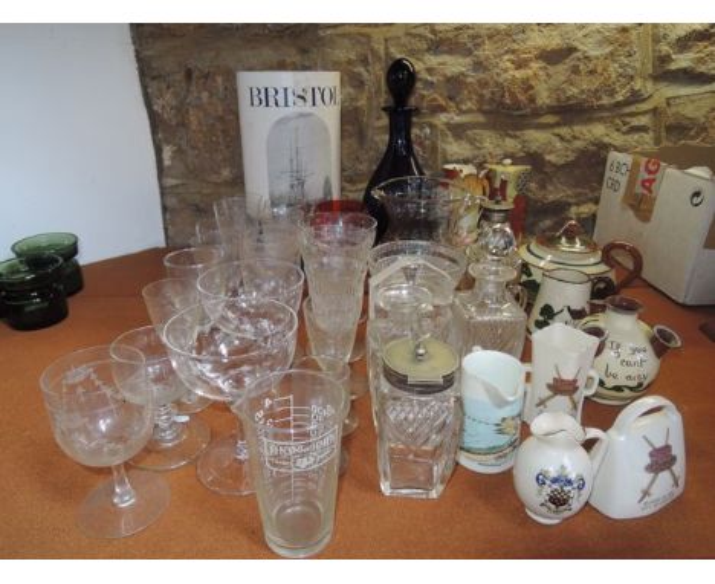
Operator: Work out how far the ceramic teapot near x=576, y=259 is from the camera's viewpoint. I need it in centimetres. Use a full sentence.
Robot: The ceramic teapot near x=576, y=259 has a depth from the camera of 96.8 centimetres.
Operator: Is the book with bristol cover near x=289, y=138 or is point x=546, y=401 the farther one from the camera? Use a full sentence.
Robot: Measured from the camera, the farther of the book with bristol cover near x=289, y=138 and point x=546, y=401 is the book with bristol cover near x=289, y=138.
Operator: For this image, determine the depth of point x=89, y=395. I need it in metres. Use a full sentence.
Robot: The z-distance from the camera to point x=89, y=395 is 0.810 metres.
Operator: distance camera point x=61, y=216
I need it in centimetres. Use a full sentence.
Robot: Measured from the camera, point x=61, y=216 is 122.6 centimetres away.
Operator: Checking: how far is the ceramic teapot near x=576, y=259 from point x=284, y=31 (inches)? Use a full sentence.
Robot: The vector from the ceramic teapot near x=576, y=259 to point x=284, y=31 has a length of 23.4 inches.
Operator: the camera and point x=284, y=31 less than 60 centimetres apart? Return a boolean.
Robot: false
